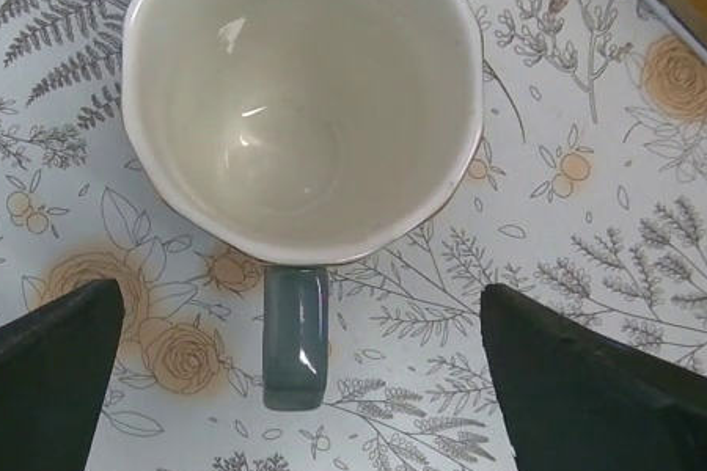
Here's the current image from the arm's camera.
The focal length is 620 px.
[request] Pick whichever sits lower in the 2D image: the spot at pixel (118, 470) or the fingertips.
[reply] The spot at pixel (118, 470) is lower in the 2D image.
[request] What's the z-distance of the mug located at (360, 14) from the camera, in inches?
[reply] That's 6.3 inches.
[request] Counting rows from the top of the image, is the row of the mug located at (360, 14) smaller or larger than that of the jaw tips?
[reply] The row number is smaller for the mug located at (360, 14).
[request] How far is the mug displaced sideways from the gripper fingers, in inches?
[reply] For the mug: 0.6 inches to the right.
